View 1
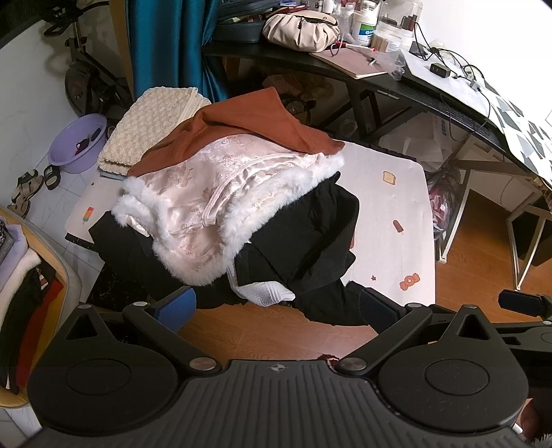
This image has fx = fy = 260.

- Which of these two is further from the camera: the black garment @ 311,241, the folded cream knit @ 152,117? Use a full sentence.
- Checking the black garment @ 311,241 against the folded cream knit @ 152,117, the farther from the camera turns out to be the folded cream knit.
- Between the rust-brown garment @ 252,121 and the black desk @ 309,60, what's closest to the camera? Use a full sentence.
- Of the rust-brown garment @ 252,121 and the black desk @ 309,60, the lower depth value goes to the rust-brown garment.
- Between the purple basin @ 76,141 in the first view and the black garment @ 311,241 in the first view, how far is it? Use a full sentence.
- The actual distance between the black garment @ 311,241 in the first view and the purple basin @ 76,141 in the first view is close to 1.728 m.
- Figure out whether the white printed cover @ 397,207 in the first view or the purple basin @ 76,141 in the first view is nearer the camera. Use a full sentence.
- Comparing the purple basin @ 76,141 in the first view with the white printed cover @ 397,207 in the first view, the nearer to the camera is the white printed cover.
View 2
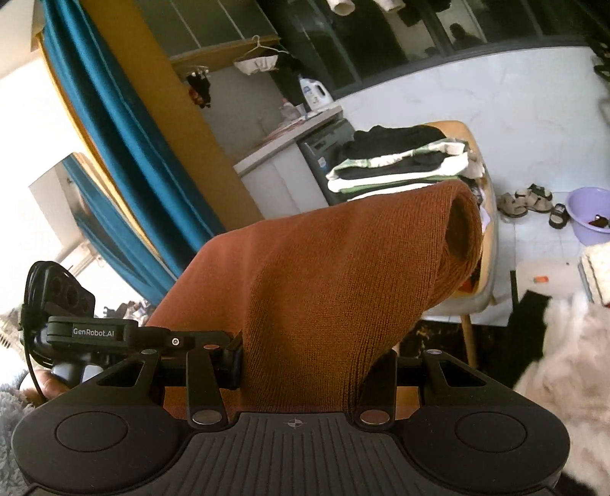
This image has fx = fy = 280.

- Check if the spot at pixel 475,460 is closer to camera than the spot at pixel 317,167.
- Yep
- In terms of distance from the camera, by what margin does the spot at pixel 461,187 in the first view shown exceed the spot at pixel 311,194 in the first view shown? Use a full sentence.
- Seen from the camera, the spot at pixel 461,187 in the first view shown lies further off than the spot at pixel 311,194 in the first view shown by about 0.542 m.
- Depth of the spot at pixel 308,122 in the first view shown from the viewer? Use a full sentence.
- The distance from the camera to the spot at pixel 308,122 in the first view shown is 1.070 m.
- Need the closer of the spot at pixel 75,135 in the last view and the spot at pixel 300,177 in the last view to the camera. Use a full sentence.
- Of the spot at pixel 75,135 in the last view and the spot at pixel 300,177 in the last view, the shallower in depth is the spot at pixel 75,135 in the last view.
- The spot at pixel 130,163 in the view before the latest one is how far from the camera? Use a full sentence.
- The z-distance from the camera to the spot at pixel 130,163 in the view before the latest one is 0.542 m.
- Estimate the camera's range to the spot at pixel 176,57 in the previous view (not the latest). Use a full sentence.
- The estimated depth of the spot at pixel 176,57 in the previous view (not the latest) from the camera is 0.585 m.
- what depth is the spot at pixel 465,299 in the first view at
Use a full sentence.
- The distance between the lens and the spot at pixel 465,299 in the first view is 1.040 m.
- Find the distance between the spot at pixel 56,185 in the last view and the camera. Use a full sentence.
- The distance from the camera to the spot at pixel 56,185 in the last view is 1.859 m.
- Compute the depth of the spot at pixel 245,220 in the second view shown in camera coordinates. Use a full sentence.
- From the lens, the spot at pixel 245,220 in the second view shown is about 1.477 m away.
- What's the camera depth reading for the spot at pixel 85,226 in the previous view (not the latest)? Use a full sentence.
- The range from the camera to the spot at pixel 85,226 in the previous view (not the latest) is 0.527 m.
